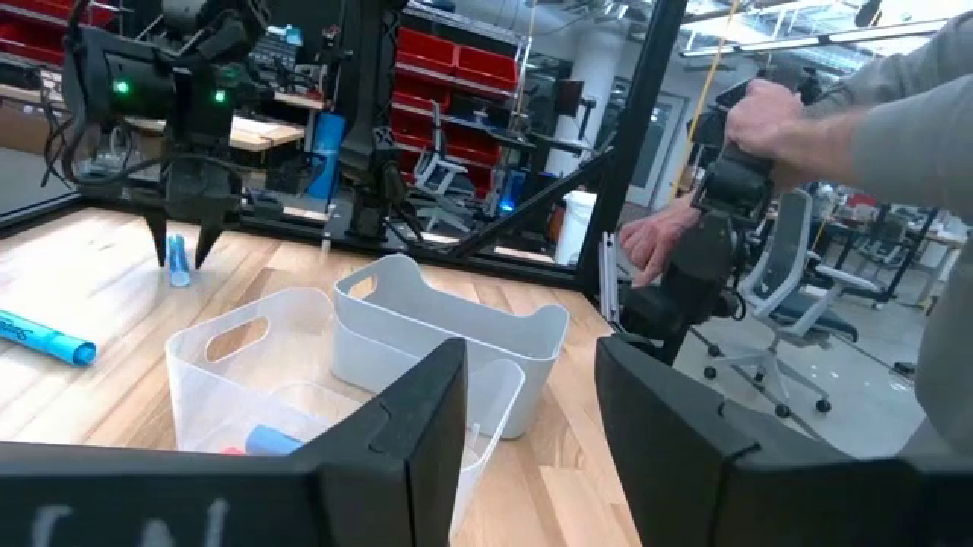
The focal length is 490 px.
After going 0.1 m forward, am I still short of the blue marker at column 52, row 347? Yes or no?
yes
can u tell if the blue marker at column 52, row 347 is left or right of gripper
left
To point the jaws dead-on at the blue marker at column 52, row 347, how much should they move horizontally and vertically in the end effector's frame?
left 0.333 m / down 0.115 m
